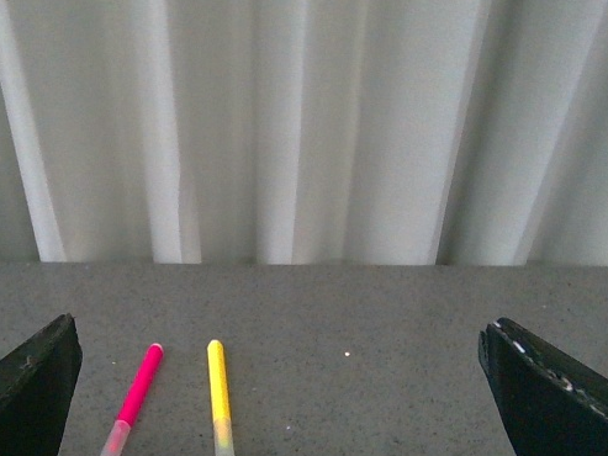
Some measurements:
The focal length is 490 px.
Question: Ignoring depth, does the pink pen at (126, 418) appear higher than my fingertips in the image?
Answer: no

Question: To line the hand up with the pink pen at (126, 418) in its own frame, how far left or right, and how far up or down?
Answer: 0.100 m to the left and 0.289 m down

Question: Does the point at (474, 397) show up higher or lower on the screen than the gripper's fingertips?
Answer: lower

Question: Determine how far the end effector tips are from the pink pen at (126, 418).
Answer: 0.368 m

